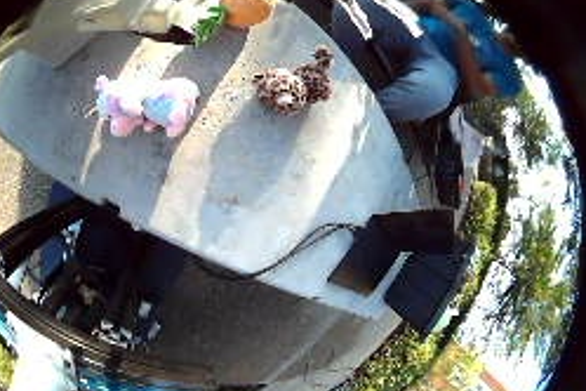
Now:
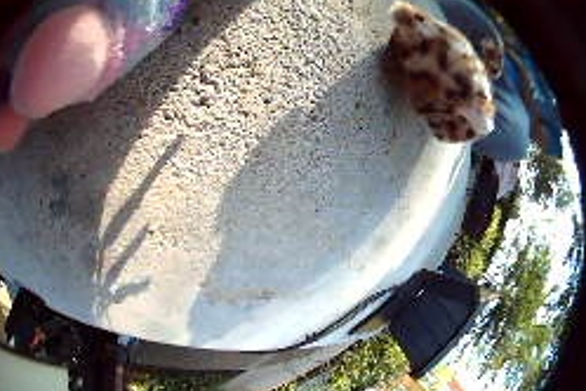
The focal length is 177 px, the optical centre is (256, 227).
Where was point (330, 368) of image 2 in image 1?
[354, 381]
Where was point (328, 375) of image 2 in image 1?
[353, 389]
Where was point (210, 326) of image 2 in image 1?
[211, 224]
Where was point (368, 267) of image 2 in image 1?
[301, 193]
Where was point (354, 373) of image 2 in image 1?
[379, 382]
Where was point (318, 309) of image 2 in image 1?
[277, 226]
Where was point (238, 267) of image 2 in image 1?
[221, 180]
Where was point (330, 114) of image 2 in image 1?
[243, 121]
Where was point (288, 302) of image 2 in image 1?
[251, 211]
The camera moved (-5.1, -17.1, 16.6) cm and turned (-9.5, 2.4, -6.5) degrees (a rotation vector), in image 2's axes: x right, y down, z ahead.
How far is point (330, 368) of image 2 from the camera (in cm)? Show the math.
In image 1: (354, 381)
Lens distortion: too large to triangulate
Estimated depth ≈ 350.1 cm
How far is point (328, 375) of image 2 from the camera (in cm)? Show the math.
In image 1: (353, 389)
Lens distortion: too large to triangulate
Estimated depth ≈ 338.7 cm
